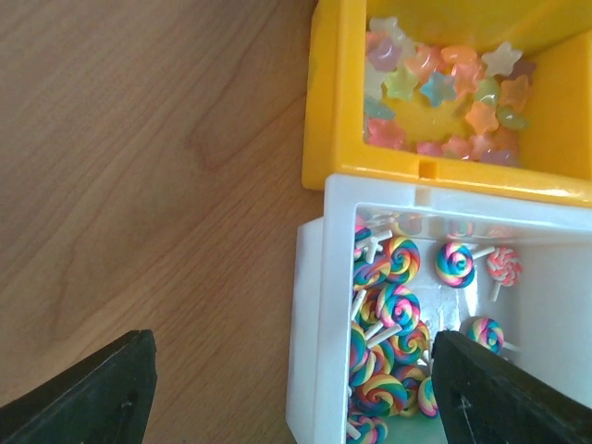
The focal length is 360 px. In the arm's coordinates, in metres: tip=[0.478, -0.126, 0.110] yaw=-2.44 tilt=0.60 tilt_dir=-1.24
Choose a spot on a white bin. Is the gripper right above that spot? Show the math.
White bin: pixel (543, 314)
Where the gripper would land: (251, 311)
Offset right in the picture ≈ 0.165 m
Offset up in the picture ≈ -0.005 m
Picture right, in the arm's axes = (cos(yaw), sin(yaw)) = (cos(-2.44), sin(-2.44)) = (-0.764, -0.645)
Picture up, in the arm's axes = (-sin(yaw), cos(yaw)) = (0.645, -0.764)
Move = offset right · picture right + offset up · picture up = 0.165 · (-0.764, -0.645) + (-0.005) · (0.645, -0.764) = (-0.129, -0.103) m
New position = tip + move = (0.478, -0.126) + (-0.129, -0.103) = (0.349, -0.229) m
Length of the move = √((-0.129)² + (-0.103)²) = 0.165 m
Lined up (within 0.02 m)? 0.165 ≥ 0.02, so no
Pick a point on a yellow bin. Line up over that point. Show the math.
Yellow bin: pixel (549, 30)
Where the gripper would land: (251, 311)
Offset right in the picture ≈ 0.164 m
Offset up in the picture ≈ 0.156 m
Picture right, in the arm's axes = (cos(yaw), sin(yaw)) = (cos(-2.44), sin(-2.44)) = (-0.764, -0.645)
Picture up, in the arm's axes = (-sin(yaw), cos(yaw)) = (0.645, -0.764)
Move = offset right · picture right + offset up · picture up = 0.164 · (-0.764, -0.645) + 0.156 · (0.645, -0.764) = (-0.025, -0.225) m
New position = tip + move = (0.478, -0.126) + (-0.025, -0.225) = (0.453, -0.351) m
Length of the move = √((-0.025)² + (-0.225)²) = 0.226 m
Lined up before the move (within 0.02 m)? 0.226 ≥ 0.02, so no
